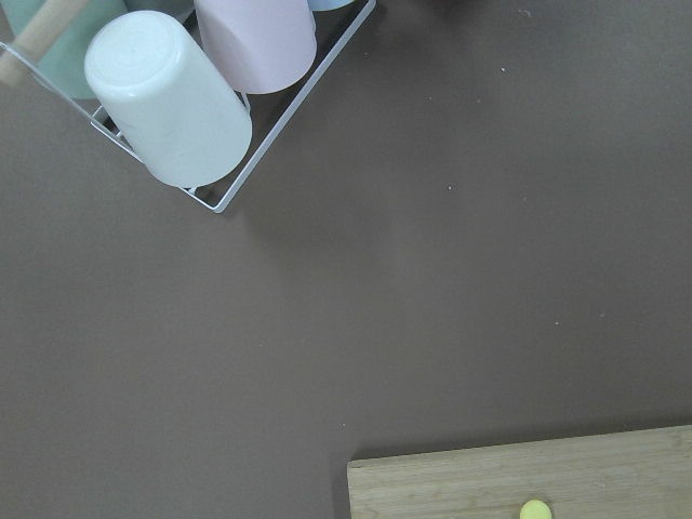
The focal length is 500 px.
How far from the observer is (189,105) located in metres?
0.27

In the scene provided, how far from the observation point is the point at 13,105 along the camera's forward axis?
1.401ft

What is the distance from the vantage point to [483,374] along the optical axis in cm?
38.6

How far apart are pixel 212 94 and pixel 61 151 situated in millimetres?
216

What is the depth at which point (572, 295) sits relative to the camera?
1.284 ft

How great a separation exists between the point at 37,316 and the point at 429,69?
0.38 meters

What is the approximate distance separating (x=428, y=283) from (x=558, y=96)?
18.9 centimetres

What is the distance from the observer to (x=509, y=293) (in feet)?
1.29

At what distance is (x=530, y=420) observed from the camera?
1.246 ft

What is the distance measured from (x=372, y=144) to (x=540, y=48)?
0.532ft

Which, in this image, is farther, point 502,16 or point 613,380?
point 502,16

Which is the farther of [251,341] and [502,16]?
[502,16]

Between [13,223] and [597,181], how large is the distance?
477mm

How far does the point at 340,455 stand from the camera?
0.38 meters

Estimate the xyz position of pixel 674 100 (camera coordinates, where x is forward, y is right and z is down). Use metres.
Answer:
(0.409, 0.267, -0.133)

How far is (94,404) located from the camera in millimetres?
392

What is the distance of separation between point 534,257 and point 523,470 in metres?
0.16

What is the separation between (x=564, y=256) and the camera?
396mm

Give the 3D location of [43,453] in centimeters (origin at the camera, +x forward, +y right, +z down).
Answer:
(38.9, -23.5, 14.8)

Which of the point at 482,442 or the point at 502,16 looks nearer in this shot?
the point at 482,442

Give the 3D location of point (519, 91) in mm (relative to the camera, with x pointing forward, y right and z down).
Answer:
(414, 142, -141)
